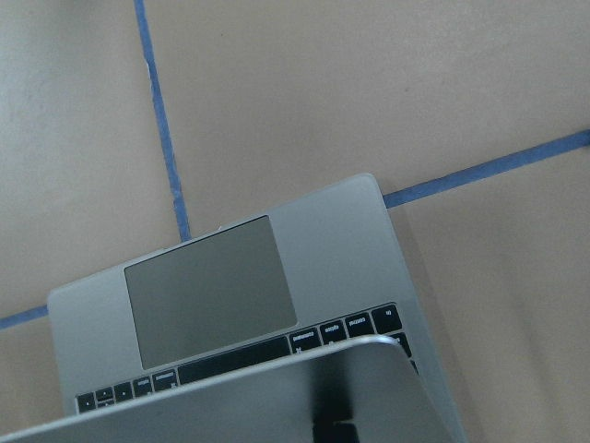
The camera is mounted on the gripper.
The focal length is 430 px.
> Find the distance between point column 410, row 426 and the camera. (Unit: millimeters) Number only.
156
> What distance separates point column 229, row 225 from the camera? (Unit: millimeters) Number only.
335
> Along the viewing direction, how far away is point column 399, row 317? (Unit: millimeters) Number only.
284
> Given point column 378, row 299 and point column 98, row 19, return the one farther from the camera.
point column 98, row 19
